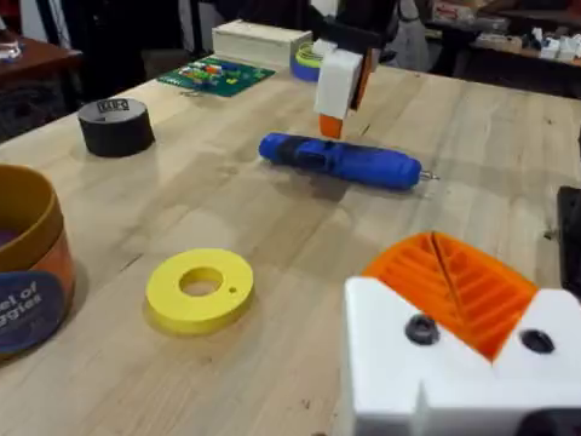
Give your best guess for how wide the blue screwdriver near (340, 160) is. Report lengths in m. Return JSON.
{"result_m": 0.046}
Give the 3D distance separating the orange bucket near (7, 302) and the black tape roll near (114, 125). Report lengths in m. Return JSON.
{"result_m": 0.321}
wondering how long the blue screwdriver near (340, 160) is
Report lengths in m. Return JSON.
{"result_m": 0.230}
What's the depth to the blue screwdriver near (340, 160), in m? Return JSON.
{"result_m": 0.532}
